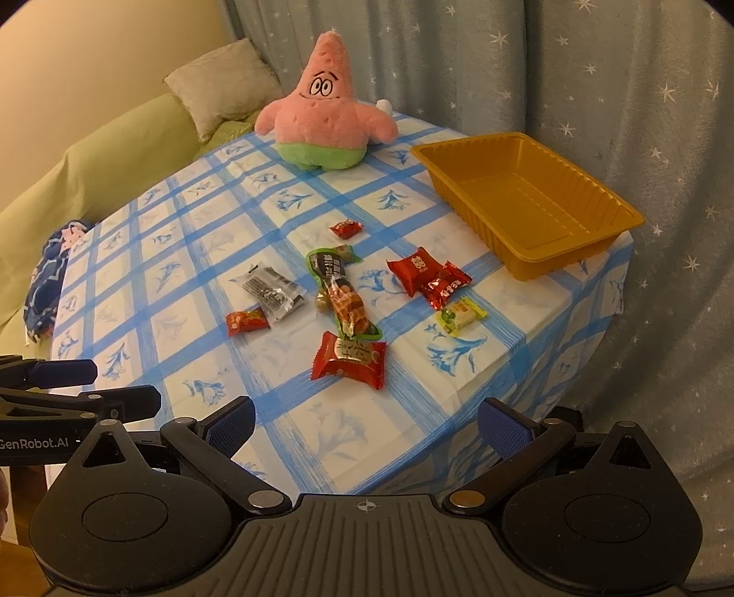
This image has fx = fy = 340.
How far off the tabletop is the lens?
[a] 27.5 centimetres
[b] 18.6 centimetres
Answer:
a
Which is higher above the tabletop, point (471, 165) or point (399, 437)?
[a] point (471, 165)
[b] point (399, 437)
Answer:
a
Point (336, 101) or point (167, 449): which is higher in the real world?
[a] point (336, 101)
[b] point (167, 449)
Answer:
b
